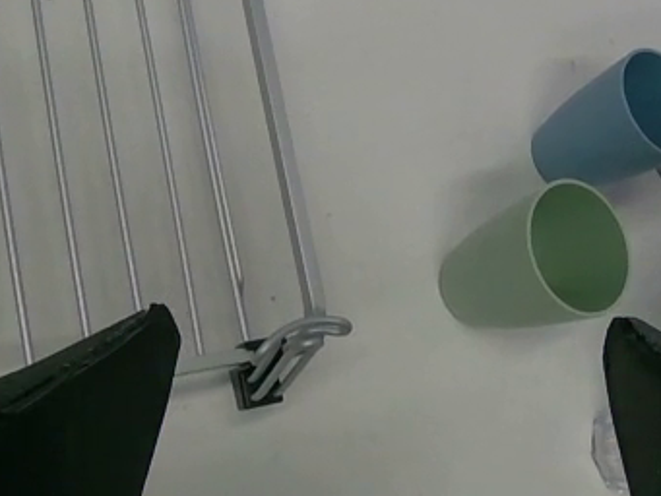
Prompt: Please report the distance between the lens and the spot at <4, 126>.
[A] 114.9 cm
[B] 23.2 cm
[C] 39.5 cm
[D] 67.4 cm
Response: [C]

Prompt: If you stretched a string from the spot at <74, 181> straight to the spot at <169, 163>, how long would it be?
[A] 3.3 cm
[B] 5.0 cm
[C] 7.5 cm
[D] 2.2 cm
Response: [B]

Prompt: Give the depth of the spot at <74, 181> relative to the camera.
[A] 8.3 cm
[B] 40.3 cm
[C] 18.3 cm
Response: [B]

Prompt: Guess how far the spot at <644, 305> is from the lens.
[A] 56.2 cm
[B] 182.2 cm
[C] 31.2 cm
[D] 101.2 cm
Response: [A]

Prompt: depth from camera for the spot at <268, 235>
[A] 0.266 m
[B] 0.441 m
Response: [B]

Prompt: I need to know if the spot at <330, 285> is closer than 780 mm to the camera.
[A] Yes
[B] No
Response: [A]

